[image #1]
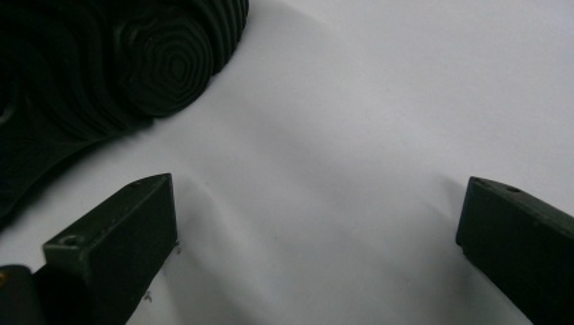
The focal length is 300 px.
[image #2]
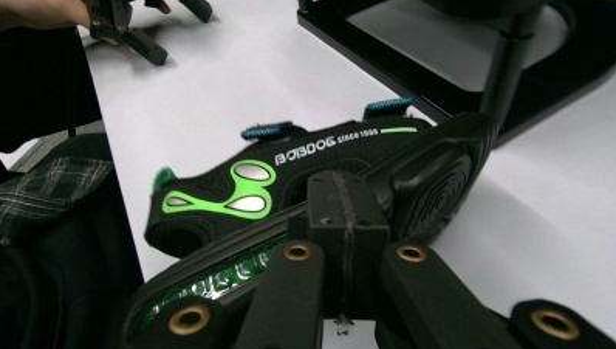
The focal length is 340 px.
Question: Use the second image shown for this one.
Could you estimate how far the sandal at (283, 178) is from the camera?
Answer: The estimated depth of the sandal at (283, 178) from the camera is 13.5 cm.

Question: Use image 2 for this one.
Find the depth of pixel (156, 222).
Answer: The distance between the camera and pixel (156, 222) comes out to 12.3 cm.

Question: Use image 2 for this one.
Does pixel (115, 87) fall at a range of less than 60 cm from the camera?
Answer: yes

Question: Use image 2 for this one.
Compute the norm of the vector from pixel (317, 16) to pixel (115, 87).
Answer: The actual distance between pixel (317, 16) and pixel (115, 87) is close to 23.2 cm.

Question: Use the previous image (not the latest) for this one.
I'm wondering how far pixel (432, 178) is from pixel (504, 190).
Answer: A straight line from pixel (504, 190) to pixel (432, 178) would be 4.0 cm long.

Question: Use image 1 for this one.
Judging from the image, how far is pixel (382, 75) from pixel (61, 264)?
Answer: The real-world distance between pixel (382, 75) and pixel (61, 264) is approximately 13.0 cm.

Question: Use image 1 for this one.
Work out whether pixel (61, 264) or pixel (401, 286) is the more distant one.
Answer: For pixel (61, 264) versus pixel (401, 286), the deeper object is pixel (401, 286).

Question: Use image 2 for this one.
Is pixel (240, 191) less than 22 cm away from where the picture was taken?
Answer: yes

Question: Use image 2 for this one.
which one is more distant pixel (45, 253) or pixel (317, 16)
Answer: From the camera's viewpoint, the farther of pixel (45, 253) and pixel (317, 16) is pixel (317, 16).

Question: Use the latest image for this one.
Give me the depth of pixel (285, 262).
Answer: Pixel (285, 262) sits 6.6 cm from the camera.

